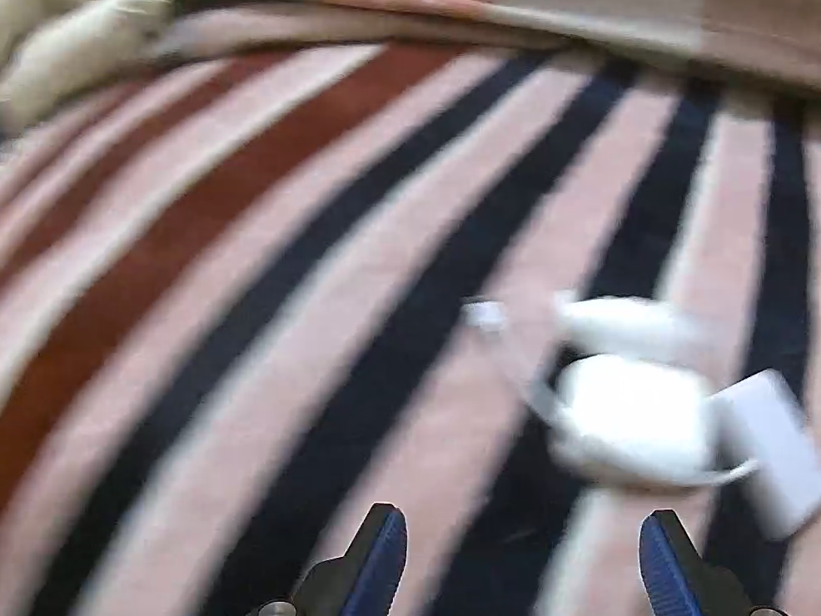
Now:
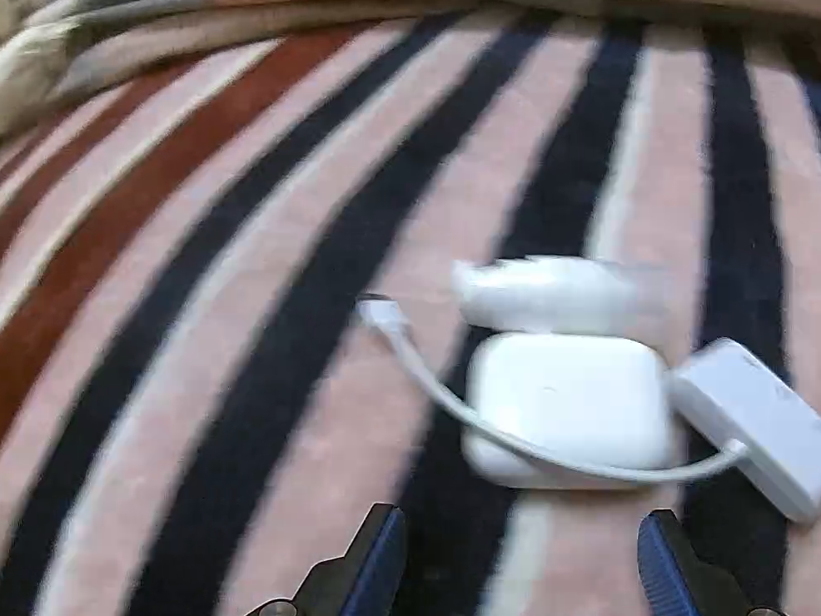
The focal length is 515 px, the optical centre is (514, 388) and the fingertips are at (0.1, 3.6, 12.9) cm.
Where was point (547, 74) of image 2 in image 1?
[631, 127]
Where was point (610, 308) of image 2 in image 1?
[672, 346]
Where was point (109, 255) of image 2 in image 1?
[218, 223]
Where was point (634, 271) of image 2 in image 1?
[694, 319]
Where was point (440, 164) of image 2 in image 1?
[539, 199]
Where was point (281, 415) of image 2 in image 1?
[394, 392]
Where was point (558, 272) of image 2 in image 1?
[633, 311]
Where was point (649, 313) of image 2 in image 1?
[702, 354]
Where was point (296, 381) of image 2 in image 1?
[410, 364]
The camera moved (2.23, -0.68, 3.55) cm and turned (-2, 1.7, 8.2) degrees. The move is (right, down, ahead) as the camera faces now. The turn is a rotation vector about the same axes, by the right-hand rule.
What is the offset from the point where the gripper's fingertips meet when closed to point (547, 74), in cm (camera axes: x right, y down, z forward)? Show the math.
Same point in image 1: (631, 127)
Lens distortion: too large to triangulate
Depth by eye ≈ 24.8 cm
Right of the camera ≈ 1.8 cm
Down from the camera ≈ -17.5 cm
From the fingertips = (right, down, depth) - fingertips = (1.8, -17.5, 24.8) - (0.1, 3.6, 12.9) = (1.7, -21.1, 11.9) cm
Between the fingers? no
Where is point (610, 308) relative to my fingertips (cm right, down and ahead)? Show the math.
Same point in image 1: (672, 346)
Lens distortion: too large to triangulate
Depth by eye ≈ 13.8 cm
Right of the camera = (x - centre x) · depth / focal length = (610 - 514) · 13.8 / 515 = 2.6 cm
Down from the camera = (y - centre y) · depth / focal length = (308 - 388) · 13.8 / 515 = -2.1 cm
From the fingertips = (right, down, depth) - fingertips = (2.6, -2.1, 13.8) - (0.1, 3.6, 12.9) = (2.5, -5.7, 0.9) cm
Between the fingers? no
